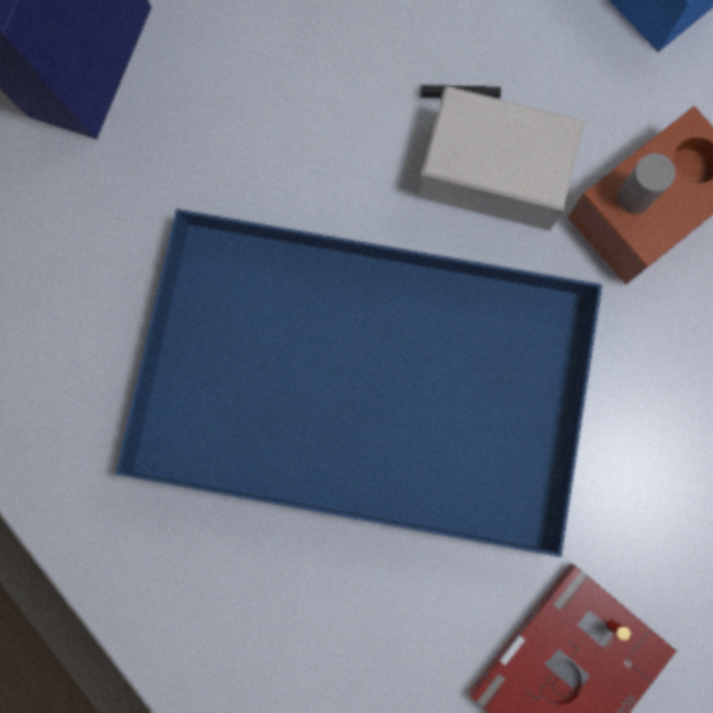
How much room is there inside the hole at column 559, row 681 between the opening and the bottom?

6mm

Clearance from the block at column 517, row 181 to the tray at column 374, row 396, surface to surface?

28mm

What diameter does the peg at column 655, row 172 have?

17mm

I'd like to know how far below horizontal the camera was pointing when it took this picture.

81°

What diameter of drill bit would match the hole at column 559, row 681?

21mm

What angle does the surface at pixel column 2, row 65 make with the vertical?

0°

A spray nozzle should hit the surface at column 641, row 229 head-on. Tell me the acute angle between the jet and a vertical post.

0°

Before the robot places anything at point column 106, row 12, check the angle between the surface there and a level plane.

90°

